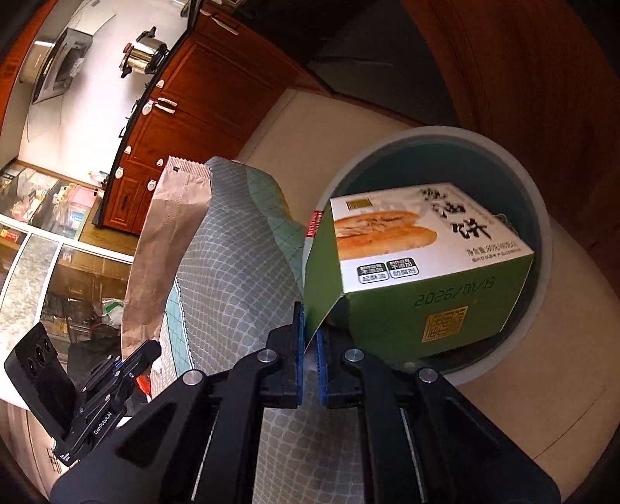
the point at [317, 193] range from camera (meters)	0.89
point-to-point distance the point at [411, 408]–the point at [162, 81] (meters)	1.36
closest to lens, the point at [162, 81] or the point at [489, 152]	point at [489, 152]
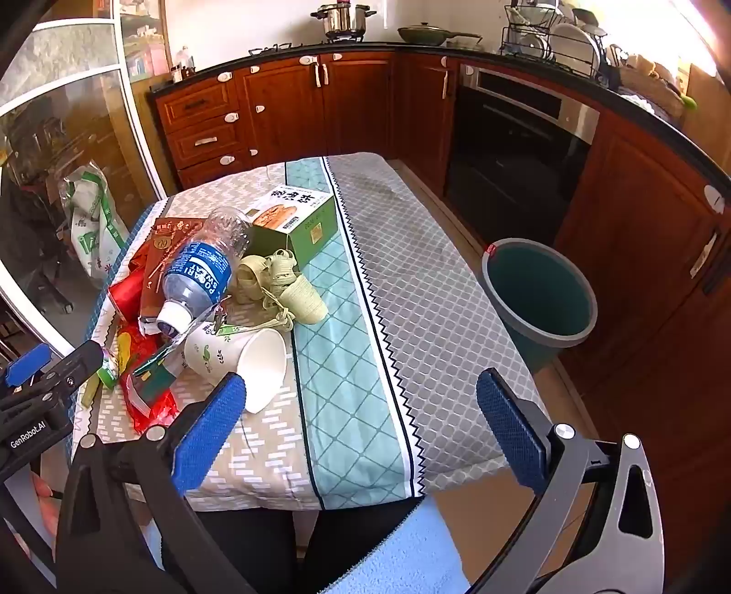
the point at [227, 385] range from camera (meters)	0.09
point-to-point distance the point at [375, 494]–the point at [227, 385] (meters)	0.19
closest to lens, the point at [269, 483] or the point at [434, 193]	point at [269, 483]
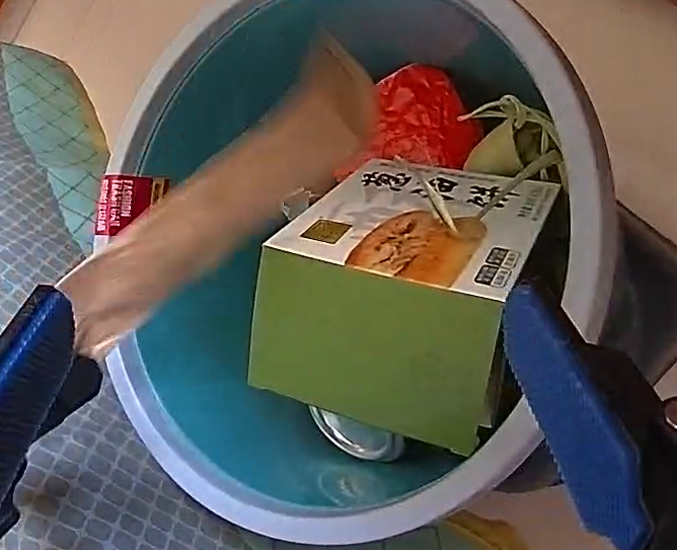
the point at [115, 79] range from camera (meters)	1.00
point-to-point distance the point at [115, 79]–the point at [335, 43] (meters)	0.85
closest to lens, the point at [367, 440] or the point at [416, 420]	point at [416, 420]
